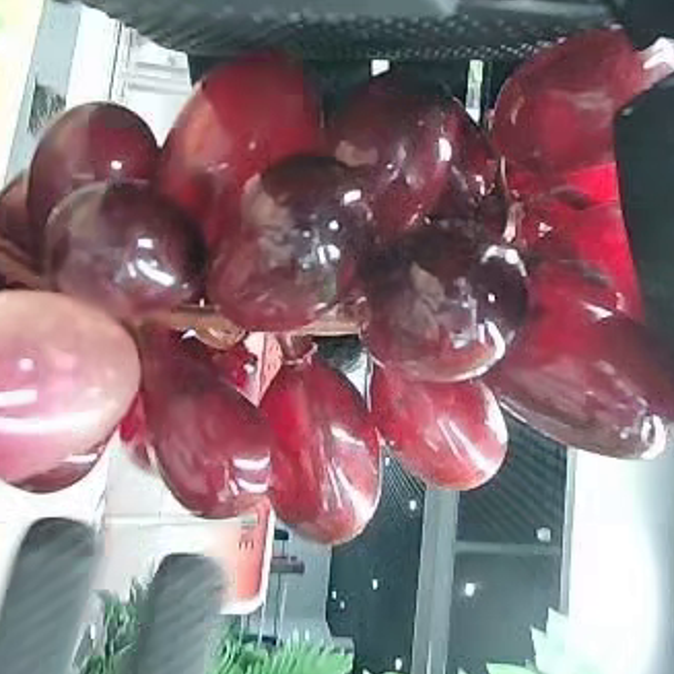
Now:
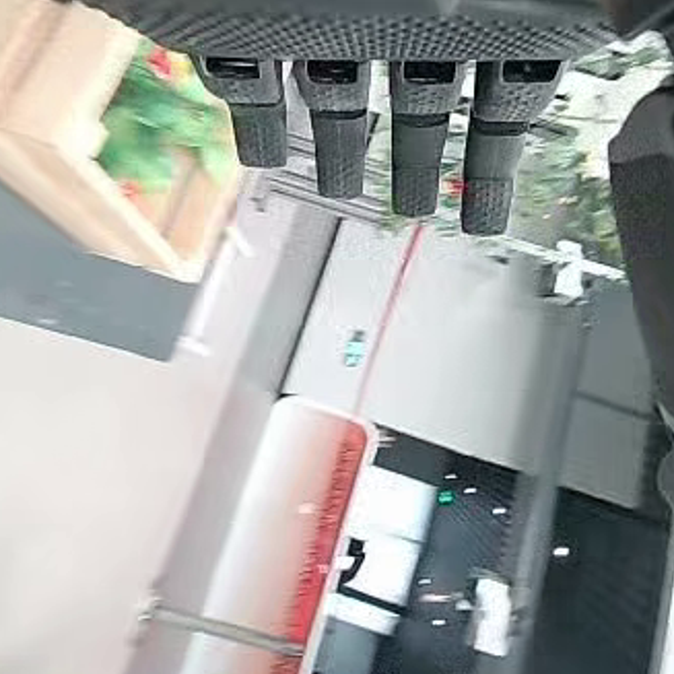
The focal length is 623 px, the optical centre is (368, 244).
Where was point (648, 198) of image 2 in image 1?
on the gripper
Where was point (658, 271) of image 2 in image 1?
on the gripper
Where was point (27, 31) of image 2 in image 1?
out of view
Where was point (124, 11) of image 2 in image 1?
on the gripper
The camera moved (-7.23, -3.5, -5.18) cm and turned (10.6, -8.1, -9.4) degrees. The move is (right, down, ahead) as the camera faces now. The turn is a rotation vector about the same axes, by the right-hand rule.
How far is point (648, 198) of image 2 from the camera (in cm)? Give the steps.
Same point in image 1: it moves with the camera, so can't triangulate
Depth by eye ≈ 6.7 cm
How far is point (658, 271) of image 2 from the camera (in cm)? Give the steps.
Same point in image 1: it moves with the camera, so can't triangulate
Depth by eye ≈ 7.0 cm
